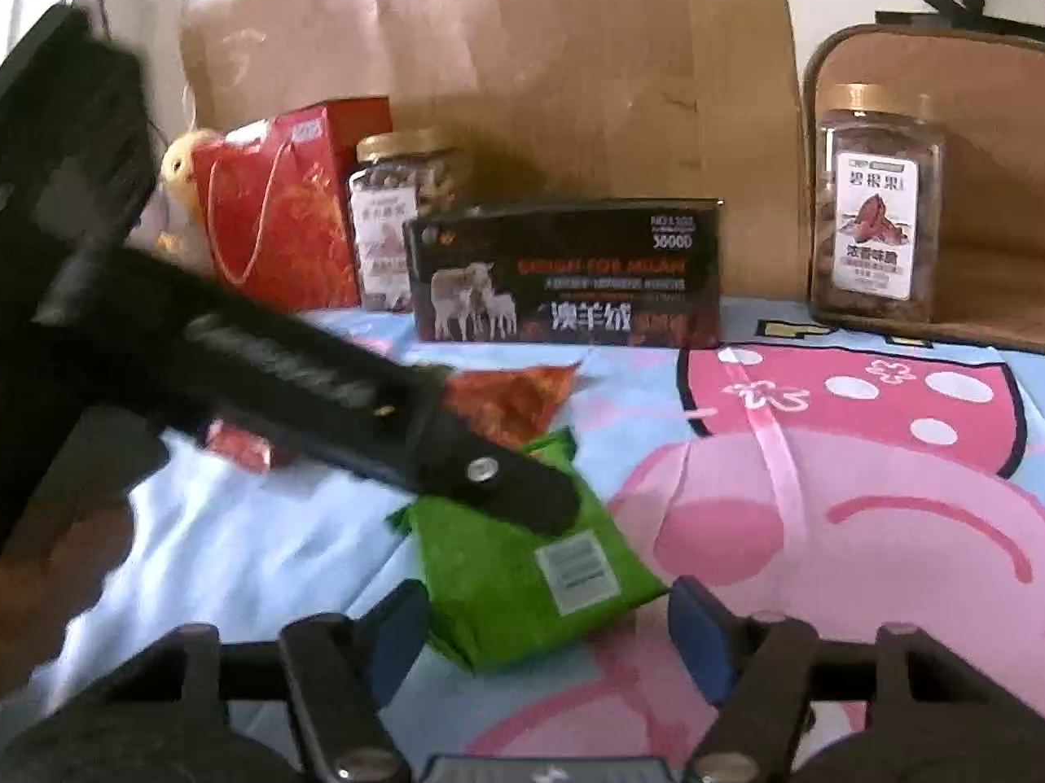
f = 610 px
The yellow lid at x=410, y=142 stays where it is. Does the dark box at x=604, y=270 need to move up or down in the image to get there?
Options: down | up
up

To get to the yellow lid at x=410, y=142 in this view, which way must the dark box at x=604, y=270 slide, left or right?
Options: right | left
left

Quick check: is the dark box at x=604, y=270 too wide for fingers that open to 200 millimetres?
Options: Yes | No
No

